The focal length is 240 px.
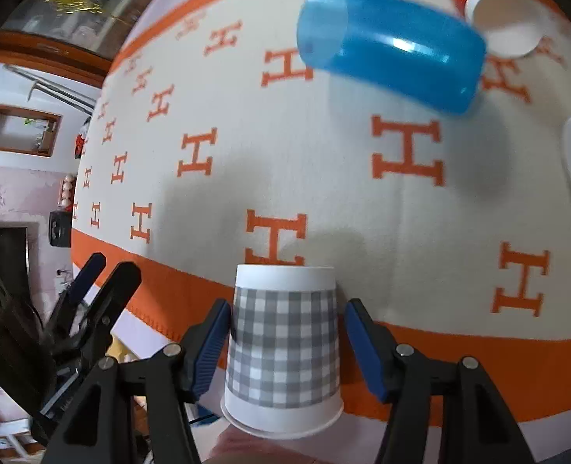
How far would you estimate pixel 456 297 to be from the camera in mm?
111

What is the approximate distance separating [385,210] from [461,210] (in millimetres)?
49

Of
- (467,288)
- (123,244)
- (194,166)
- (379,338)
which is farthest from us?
(123,244)

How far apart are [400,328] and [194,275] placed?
6.56 inches

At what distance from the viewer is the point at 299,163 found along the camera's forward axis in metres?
0.16

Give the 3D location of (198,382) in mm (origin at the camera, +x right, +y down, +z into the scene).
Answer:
(-31, 52, 68)

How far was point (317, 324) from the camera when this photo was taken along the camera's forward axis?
10.7 centimetres

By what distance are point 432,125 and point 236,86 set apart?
6.43 inches

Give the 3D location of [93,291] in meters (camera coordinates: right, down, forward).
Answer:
(-0.342, 0.102, 0.314)

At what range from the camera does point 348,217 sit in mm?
142

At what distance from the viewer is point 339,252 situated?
144 mm

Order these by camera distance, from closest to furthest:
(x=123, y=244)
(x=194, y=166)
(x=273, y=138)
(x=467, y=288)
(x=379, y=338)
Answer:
1. (x=379, y=338)
2. (x=467, y=288)
3. (x=273, y=138)
4. (x=194, y=166)
5. (x=123, y=244)

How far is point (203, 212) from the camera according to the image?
0.19 meters

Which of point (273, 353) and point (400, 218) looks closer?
point (273, 353)

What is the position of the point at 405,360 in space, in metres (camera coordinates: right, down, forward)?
(0.043, 0.046, 0.068)

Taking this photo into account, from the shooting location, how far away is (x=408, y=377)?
0.197 ft

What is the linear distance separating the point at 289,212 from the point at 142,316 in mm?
222

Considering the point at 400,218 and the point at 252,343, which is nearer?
the point at 252,343

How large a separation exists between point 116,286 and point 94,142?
433mm

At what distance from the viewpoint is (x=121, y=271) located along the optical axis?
11.2 cm

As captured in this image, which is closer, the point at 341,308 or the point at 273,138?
the point at 341,308

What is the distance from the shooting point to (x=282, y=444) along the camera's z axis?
0.518ft

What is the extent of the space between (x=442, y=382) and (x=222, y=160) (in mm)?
200
